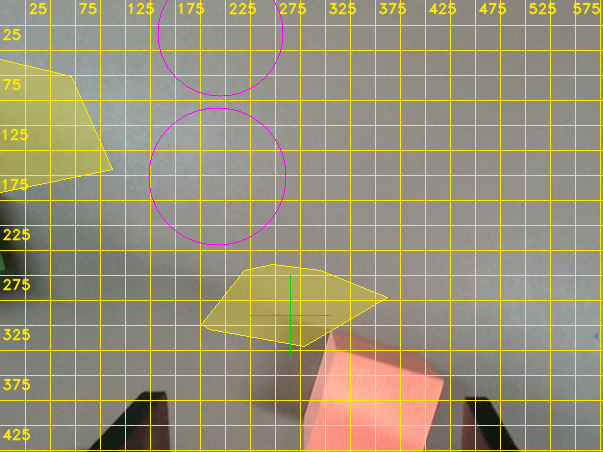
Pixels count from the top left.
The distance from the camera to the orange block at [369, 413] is 10.1 inches.
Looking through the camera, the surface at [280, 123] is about 12.8 inches away.
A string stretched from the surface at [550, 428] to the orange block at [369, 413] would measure 5.7 inches.
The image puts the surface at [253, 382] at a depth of 12.6 inches.
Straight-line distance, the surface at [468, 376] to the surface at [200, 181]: 8.4 inches.
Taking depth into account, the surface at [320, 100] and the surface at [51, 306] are 8.4 inches apart.
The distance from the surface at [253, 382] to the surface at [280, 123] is 6.5 inches.
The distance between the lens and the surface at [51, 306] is 12.8 inches.
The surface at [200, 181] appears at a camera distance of 12.8 inches.
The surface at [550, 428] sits 12.3 inches from the camera.
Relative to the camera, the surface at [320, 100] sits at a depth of 12.7 inches.
